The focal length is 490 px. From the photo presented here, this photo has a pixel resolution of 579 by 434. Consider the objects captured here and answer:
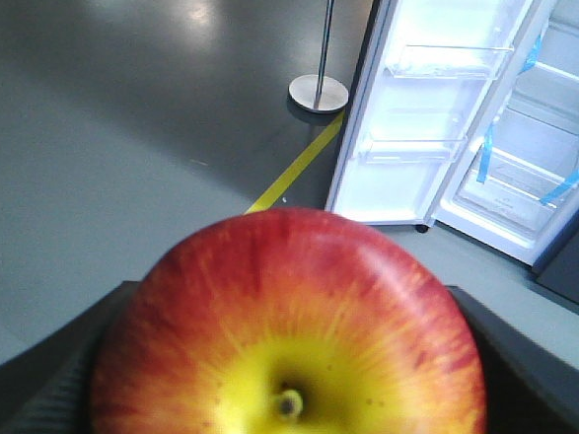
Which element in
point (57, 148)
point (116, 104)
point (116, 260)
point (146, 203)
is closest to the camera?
point (116, 260)

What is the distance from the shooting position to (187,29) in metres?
2.486

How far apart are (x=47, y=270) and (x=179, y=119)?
31.88 inches

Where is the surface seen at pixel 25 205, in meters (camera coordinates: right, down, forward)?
(-0.859, -0.038, 1.604)

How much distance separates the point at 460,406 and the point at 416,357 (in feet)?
0.035

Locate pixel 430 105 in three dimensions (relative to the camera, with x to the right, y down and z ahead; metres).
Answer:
(0.368, -0.293, 1.263)

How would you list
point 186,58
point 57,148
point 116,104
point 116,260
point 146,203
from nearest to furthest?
point 116,260
point 146,203
point 57,148
point 116,104
point 186,58

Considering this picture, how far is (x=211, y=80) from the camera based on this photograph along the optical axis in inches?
86.36

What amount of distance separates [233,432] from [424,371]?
0.033 meters

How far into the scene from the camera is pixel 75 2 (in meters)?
2.559

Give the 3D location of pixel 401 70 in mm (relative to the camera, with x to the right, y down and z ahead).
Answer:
(258, -337, 1108)

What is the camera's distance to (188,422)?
7.8 centimetres

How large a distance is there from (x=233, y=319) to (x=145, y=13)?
9.200 ft

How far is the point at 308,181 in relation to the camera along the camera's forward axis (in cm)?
180.6

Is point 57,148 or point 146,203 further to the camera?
point 57,148

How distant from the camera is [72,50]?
2.244 metres

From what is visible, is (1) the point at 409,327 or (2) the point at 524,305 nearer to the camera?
(1) the point at 409,327

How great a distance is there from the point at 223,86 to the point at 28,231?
103.4 centimetres

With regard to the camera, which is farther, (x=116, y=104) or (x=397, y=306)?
(x=116, y=104)

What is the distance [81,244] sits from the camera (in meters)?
1.526

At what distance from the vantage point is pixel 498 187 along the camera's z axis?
5.161ft

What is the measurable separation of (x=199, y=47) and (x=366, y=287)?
247.7cm

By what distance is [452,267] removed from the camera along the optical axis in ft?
5.299
